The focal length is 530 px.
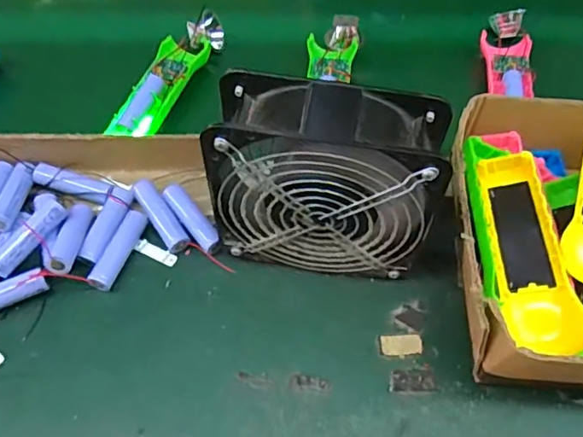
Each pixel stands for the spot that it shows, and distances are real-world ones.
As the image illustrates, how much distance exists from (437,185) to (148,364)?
0.237 m

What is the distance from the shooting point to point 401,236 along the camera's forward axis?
0.358m

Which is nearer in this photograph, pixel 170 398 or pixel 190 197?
pixel 170 398

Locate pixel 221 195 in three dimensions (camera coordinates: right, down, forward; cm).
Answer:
(-4.5, -1.5, 35.0)

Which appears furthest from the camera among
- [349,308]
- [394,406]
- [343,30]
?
[343,30]

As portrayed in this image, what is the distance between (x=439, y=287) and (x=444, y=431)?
10.8 cm

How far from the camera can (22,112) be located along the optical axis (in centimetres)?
59.8

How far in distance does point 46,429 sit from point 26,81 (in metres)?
0.393

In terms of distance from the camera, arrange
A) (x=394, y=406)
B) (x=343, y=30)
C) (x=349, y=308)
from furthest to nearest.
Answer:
1. (x=343, y=30)
2. (x=349, y=308)
3. (x=394, y=406)

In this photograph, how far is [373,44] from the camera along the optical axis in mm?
928

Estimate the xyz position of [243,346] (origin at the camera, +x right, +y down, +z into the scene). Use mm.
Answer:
(-35, 93, 393)

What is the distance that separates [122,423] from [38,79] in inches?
16.46

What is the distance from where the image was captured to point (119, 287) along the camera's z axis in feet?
1.367

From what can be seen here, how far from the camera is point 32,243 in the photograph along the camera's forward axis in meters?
0.410

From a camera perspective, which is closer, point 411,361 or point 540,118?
point 411,361

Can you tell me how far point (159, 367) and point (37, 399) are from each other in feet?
0.270

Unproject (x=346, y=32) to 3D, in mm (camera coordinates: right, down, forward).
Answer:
(60, -201, 572)

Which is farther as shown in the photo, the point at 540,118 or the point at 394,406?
the point at 540,118

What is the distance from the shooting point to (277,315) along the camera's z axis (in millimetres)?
405

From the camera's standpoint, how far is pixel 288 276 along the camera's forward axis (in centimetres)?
42.2

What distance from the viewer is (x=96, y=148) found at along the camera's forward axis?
0.452 meters

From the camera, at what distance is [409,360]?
1.248 feet

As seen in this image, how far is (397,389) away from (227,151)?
201 mm
